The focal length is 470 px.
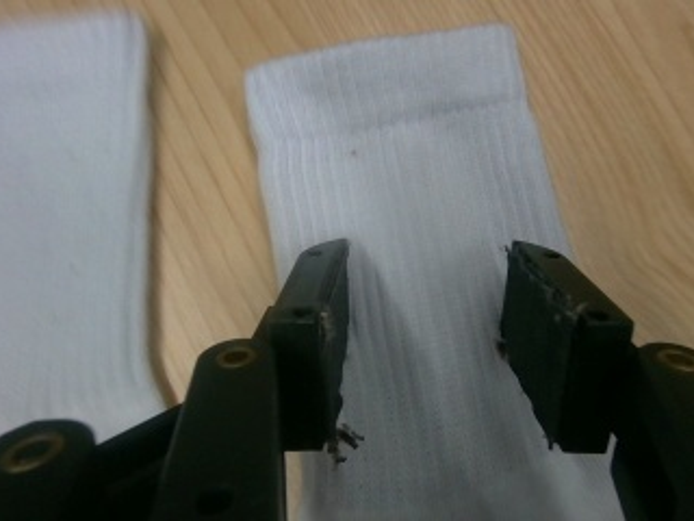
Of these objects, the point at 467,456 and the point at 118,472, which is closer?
the point at 118,472

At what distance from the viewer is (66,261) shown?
0.384 feet

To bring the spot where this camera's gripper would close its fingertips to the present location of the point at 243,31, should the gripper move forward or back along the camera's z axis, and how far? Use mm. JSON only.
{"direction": "forward", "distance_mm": 22}

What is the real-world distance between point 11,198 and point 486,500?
13.4 centimetres

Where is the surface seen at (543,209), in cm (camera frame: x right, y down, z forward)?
(5.0, -1.3, 11.7)

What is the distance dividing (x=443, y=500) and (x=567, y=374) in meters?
0.051

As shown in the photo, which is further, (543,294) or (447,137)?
(447,137)

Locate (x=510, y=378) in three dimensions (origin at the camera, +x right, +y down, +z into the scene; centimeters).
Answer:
(3.8, 2.8, 10.8)

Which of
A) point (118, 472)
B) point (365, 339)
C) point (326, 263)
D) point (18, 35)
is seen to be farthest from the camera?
point (18, 35)

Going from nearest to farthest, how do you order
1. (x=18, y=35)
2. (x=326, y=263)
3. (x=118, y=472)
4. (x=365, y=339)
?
1. (x=118, y=472)
2. (x=326, y=263)
3. (x=365, y=339)
4. (x=18, y=35)

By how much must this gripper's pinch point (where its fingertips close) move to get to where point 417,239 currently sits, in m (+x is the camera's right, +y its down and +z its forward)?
(0.001, -0.014, 0.005)

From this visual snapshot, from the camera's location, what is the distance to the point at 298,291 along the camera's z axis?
0.255ft

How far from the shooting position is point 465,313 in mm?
112

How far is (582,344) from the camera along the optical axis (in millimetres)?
67

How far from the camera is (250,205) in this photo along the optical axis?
0.396 feet

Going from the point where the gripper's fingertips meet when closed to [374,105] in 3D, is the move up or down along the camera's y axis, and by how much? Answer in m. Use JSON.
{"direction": "up", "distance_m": 0.049}

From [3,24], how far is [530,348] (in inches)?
6.32

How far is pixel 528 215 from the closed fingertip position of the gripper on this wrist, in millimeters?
35

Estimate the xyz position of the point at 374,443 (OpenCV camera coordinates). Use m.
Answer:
(0.006, 0.041, 0.106)

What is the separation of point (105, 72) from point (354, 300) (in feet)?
0.285

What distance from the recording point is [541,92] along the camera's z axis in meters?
0.125

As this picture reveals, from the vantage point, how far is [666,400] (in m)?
0.058

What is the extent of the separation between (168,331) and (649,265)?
0.119m

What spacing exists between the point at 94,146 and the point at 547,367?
0.117 meters

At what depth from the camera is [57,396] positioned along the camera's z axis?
109mm

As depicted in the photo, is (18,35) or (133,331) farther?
(18,35)

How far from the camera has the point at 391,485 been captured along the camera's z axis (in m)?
0.104
